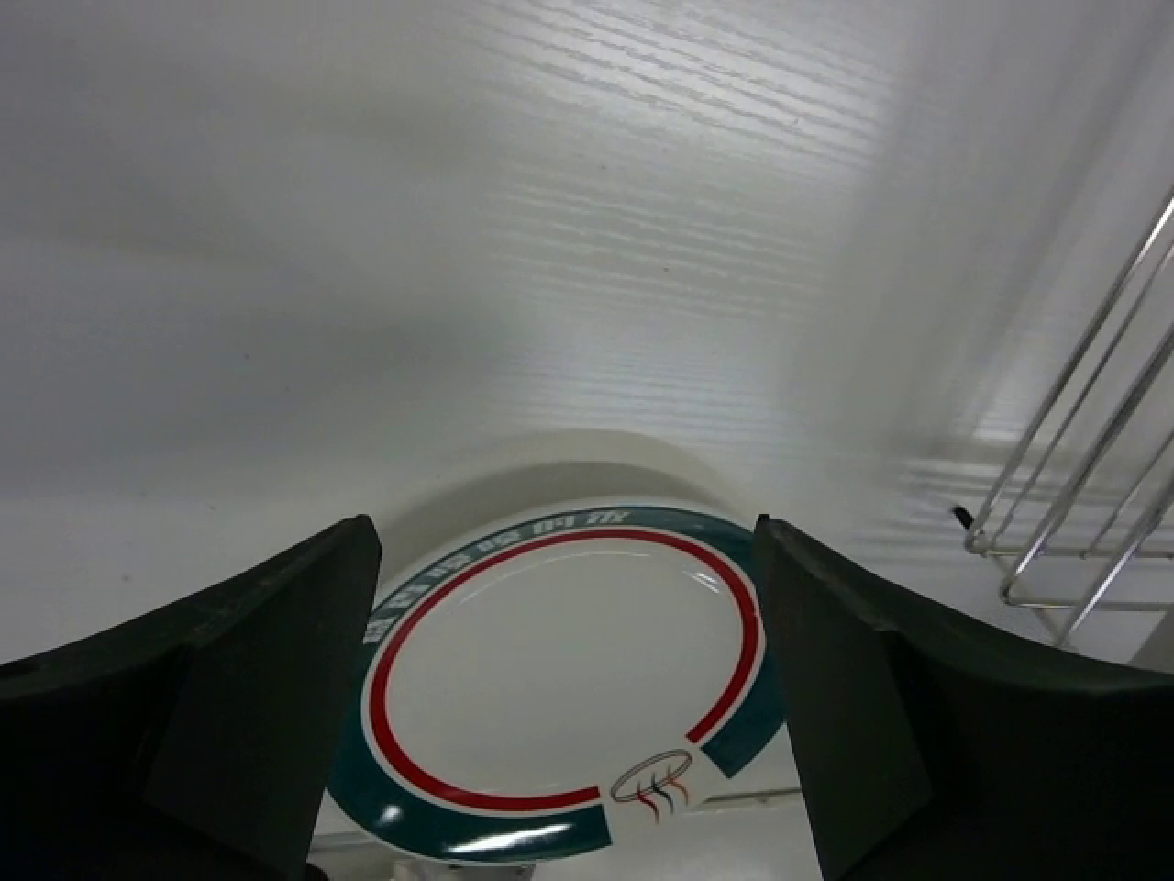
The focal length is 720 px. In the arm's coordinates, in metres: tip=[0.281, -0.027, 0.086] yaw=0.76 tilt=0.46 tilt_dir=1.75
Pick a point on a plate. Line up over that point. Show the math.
Plate: at (564, 683)
Spot straight below the gripper: (500, 380)
Offset right in the image ≈ 0.016 m
Offset up in the image ≈ -0.137 m
Image right, in the arm's axes = (cos(yaw), sin(yaw)) = (cos(0.76), sin(0.76)) = (0.725, 0.689)
Image up, in the arm's axes = (-sin(yaw), cos(yaw)) = (-0.689, 0.725)
Move = offset right · image right + offset up · image up = 0.016 · (0.725, 0.689) + (-0.137) · (-0.689, 0.725) = (0.106, -0.088) m
Target = tip + move = (0.281, -0.027) + (0.106, -0.088) = (0.387, -0.115) m
Distance to move = √(0.106² + (-0.088)²) = 0.138 m
Already lined up (within 0.02 m)? 0.138 ≥ 0.02, so no
